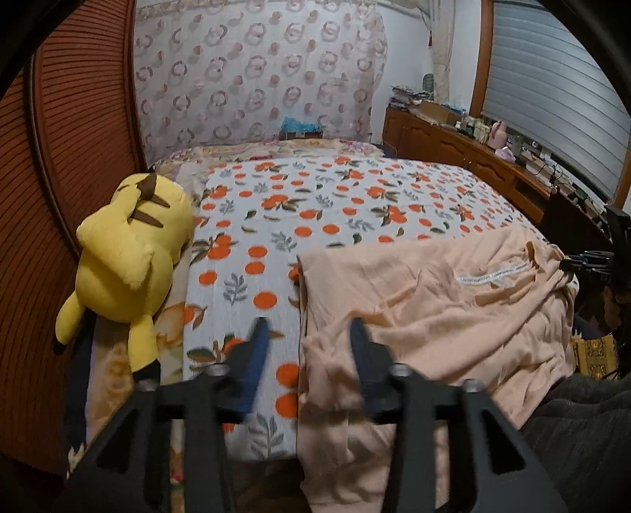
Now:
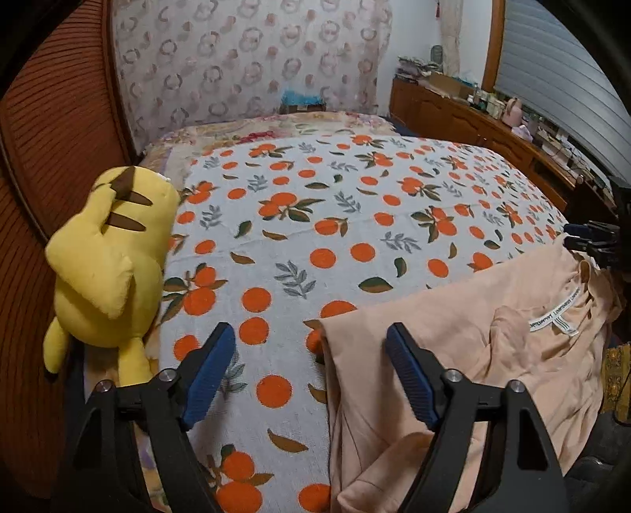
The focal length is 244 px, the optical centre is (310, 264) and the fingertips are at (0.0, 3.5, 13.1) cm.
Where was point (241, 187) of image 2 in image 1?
[249, 190]
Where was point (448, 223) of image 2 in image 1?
[401, 216]
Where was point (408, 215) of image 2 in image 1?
[368, 210]
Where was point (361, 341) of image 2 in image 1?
[320, 264]
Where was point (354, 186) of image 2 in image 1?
[330, 191]
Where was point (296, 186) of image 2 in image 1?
[288, 190]
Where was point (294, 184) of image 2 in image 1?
[287, 189]
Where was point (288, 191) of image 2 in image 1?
[283, 193]
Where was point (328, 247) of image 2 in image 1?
[307, 225]
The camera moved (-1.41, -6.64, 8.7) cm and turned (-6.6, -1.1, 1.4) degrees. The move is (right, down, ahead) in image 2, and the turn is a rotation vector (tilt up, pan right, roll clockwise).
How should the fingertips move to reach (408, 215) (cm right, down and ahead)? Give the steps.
Match in image 1: (368, 210)
Lens distortion: small
Corrected for the turn = (368, 210) rotated by (6.6, 1.1, -1.4) degrees = (373, 178)
Disparity in y = 178 − 215 = -37 px
Pixels from centre = 178 − 264 = -86 px
Depth = (focal length × move down − pixels from centre × move ahead) / disparity = (244 × (-6.64) − (-86) × 8.7) / (-37) = (-1620.16 − (-748.2)) / (-37) = -871.96 / (-37) = 23.6 cm
Right of the camera ≈ 10.2 cm
Down from the camera ≈ -5.1 cm
From the fingertips = (right, down, depth) − fingertips = (10.2, -5.1, 23.6) − (0.0, 3.5, 13.1) = (10.2, -8.6, 10.5) cm
Between the fingers? no
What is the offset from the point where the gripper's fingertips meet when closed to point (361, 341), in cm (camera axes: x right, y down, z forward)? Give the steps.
Match in image 1: (320, 264)
Lens distortion: small
Corrected for the turn = (320, 264) rotated by (6.6, 1.1, -1.4) degrees = (324, 235)
Disparity in y = 235 − 341 = -106 px
Pixels from centre = 235 − 264 = -29 px
Depth = (focal length × move down − pixels from centre × move ahead) / disparity = (244 × (-6.64) − (-29) × 8.7) / (-106) = (-1620.16 − (-252.3)) / (-106) = -1367.86 / (-106) = 12.9 cm
Right of the camera ≈ 2.8 cm
Down from the camera ≈ 4.3 cm
From the fingertips = (right, down, depth) − fingertips = (2.8, 4.3, 12.9) − (0.0, 3.5, 13.1) = (2.8, 0.8, -0.2) cm
Between the fingers? maybe
